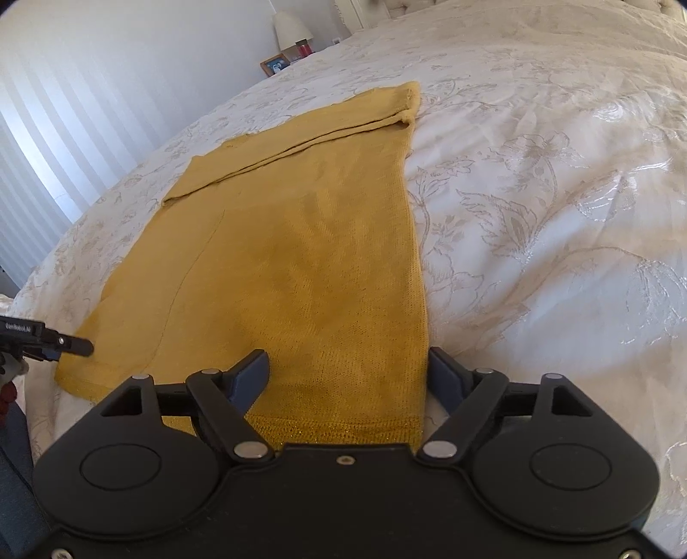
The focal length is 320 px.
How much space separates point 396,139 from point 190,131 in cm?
83.4

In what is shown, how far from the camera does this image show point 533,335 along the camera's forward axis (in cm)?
12.3

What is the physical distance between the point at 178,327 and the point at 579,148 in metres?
0.345

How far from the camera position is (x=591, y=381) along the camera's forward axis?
0.323 ft

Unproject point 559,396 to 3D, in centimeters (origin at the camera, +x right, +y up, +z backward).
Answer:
(6.1, -3.3, -7.4)

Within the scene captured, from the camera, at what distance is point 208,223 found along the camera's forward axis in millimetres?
324

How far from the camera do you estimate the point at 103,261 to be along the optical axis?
1.388 feet

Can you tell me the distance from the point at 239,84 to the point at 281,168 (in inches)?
66.88

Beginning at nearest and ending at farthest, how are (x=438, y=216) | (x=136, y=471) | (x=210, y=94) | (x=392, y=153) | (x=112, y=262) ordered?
(x=136, y=471)
(x=438, y=216)
(x=392, y=153)
(x=112, y=262)
(x=210, y=94)

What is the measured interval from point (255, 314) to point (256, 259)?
5.5cm

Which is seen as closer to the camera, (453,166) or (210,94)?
(453,166)

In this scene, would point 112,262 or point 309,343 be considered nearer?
point 309,343

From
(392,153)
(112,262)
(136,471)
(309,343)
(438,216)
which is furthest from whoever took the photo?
(112,262)

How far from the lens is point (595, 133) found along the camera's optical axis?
195mm

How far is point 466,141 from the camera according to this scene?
0.838 feet

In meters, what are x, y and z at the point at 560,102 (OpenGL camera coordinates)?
(0.234, 0.196, -0.251)

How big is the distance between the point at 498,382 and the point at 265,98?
37.01 inches

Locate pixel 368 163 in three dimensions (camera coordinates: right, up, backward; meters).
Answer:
(0.019, 0.105, -0.269)

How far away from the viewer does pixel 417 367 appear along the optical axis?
0.136 m

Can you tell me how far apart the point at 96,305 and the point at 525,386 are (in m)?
0.461

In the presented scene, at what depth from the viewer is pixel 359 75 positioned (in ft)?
1.978

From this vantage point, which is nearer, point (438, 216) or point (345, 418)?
point (345, 418)

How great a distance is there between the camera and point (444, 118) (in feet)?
1.018
